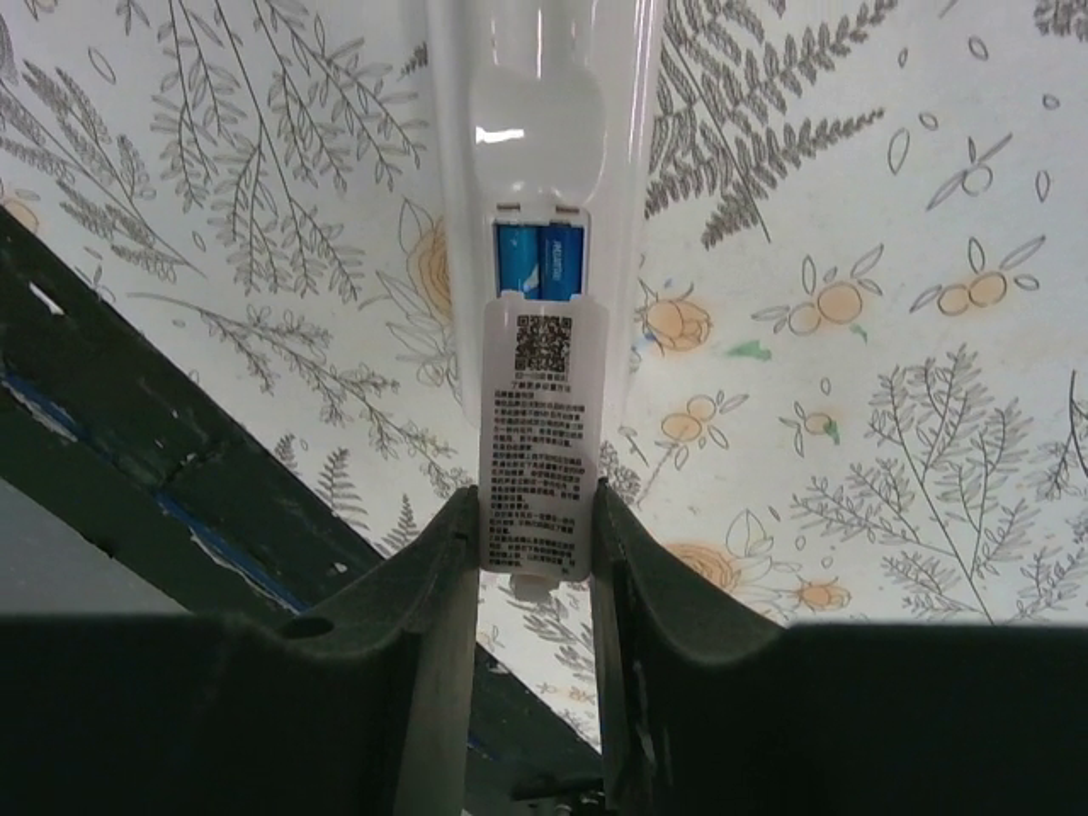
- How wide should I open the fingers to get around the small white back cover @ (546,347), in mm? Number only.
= 23
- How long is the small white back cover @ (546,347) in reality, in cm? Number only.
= 5.5
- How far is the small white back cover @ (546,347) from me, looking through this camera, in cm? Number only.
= 12.5
